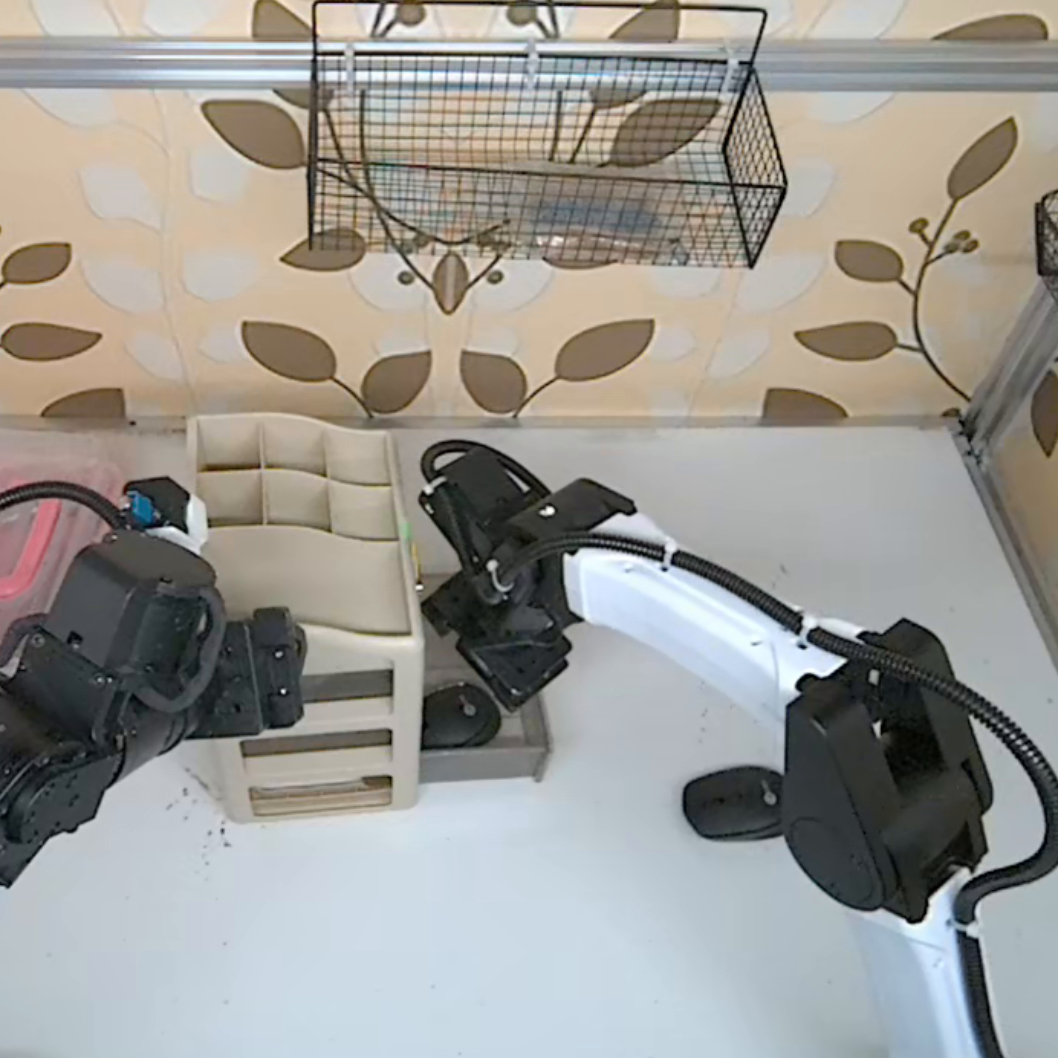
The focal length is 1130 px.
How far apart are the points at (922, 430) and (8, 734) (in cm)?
109.2
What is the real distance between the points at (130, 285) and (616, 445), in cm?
53.9
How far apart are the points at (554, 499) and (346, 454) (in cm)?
21.5
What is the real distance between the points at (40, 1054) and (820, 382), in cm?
99.8
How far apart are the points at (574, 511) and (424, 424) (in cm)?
56.5
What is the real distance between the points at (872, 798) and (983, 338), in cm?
82.0
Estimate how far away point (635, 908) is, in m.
0.91
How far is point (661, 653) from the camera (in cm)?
65.7
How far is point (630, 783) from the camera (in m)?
0.95
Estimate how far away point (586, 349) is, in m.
1.20
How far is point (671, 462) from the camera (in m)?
1.24
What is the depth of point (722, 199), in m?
0.95
